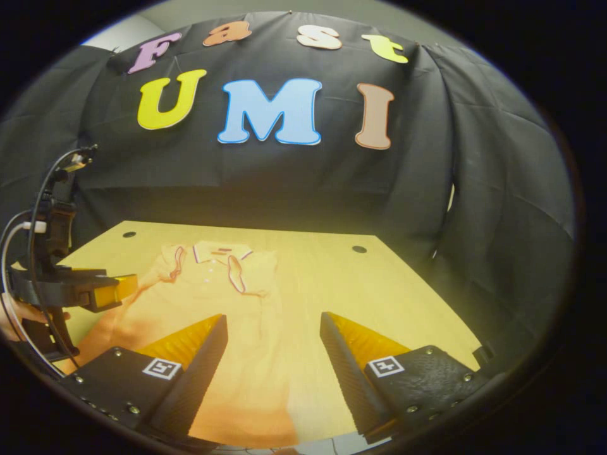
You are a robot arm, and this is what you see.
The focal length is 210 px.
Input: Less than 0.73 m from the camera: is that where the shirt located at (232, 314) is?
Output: Yes.
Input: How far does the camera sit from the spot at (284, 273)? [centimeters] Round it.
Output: 50 cm.
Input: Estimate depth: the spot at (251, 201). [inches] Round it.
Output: 28 in.
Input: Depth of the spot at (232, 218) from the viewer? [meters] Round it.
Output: 0.72 m.
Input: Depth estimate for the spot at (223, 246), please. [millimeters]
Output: 575 mm.
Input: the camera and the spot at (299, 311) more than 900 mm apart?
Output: No.
